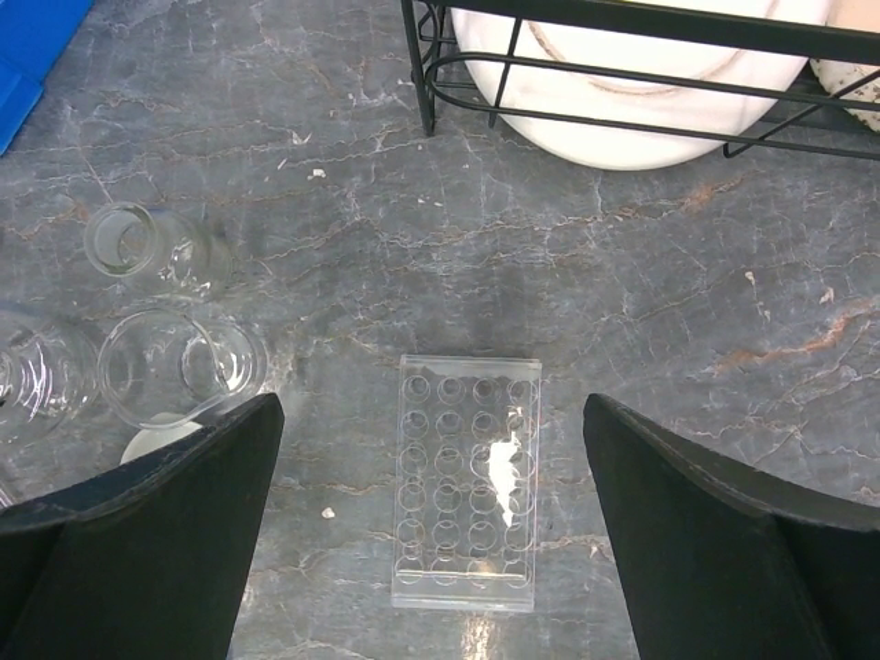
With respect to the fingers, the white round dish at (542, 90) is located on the right.
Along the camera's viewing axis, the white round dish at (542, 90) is 10.9 inches out.
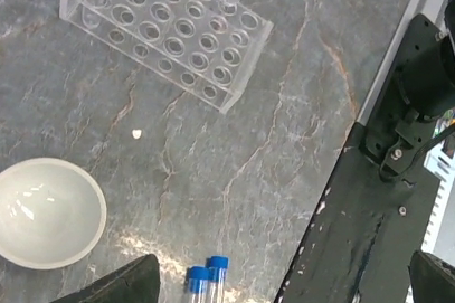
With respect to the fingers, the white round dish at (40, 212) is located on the left.
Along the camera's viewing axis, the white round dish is 10.1 inches out.
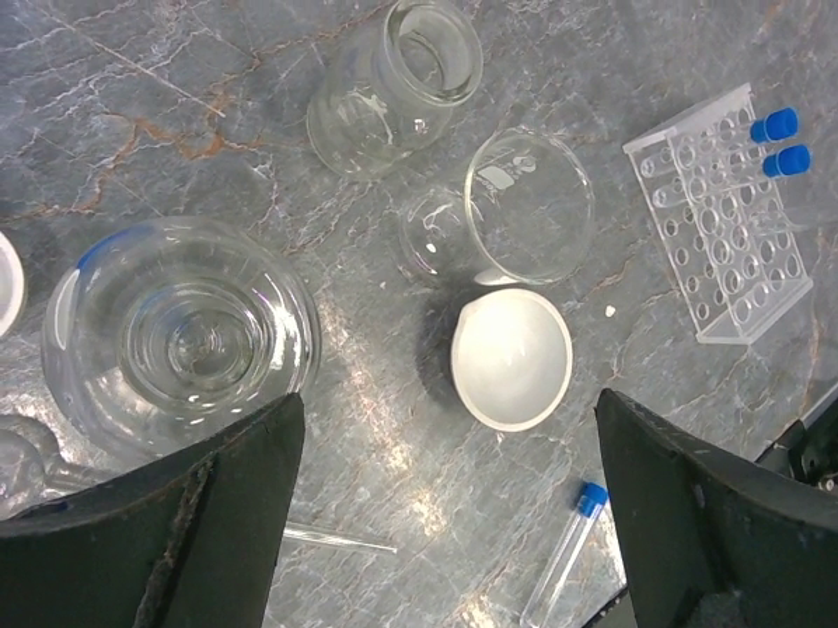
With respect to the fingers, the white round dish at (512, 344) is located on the right.
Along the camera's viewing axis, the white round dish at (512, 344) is 10.3 inches out.
